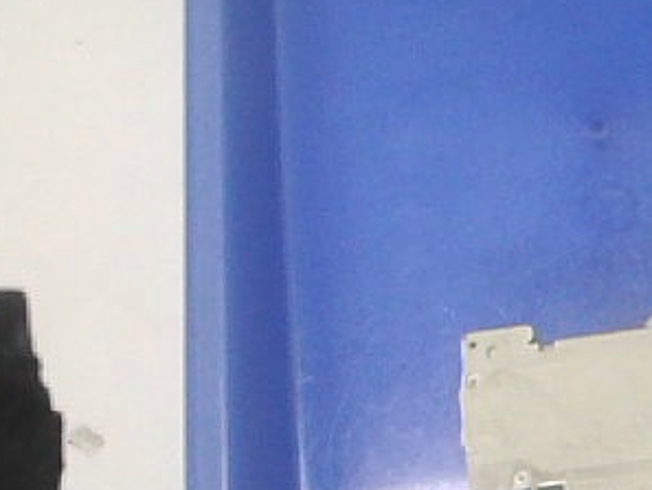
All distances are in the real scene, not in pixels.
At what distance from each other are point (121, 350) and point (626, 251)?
0.548 ft

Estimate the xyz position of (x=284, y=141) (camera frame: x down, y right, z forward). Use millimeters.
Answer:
(-35, -14, 371)

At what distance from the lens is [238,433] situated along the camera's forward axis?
12.73 inches

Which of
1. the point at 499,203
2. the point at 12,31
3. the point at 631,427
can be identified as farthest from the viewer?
the point at 12,31

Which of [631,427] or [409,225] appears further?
[409,225]

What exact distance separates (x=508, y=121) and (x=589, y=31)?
0.042 meters

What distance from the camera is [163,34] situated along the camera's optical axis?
40.3cm

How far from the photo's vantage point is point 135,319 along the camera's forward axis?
1.219ft

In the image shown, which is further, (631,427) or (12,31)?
(12,31)

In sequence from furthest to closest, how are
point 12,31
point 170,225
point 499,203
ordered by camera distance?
1. point 12,31
2. point 170,225
3. point 499,203

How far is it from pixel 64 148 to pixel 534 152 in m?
0.170

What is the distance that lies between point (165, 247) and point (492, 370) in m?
0.134

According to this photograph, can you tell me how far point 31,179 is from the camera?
40.0 centimetres

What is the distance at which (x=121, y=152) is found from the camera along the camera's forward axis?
39.3 cm

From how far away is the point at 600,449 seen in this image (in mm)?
278

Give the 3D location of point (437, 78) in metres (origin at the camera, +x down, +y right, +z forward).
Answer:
(-0.057, 0.038, 0.362)

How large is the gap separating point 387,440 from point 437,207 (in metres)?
0.074

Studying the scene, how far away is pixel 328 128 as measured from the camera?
0.369 meters

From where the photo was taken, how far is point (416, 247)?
346mm

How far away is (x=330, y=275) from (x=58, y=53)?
14.3 cm

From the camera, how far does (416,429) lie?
0.330 meters

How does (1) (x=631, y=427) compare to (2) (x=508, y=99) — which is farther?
(2) (x=508, y=99)

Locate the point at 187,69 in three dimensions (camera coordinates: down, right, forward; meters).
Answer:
(-0.058, -0.045, 0.360)
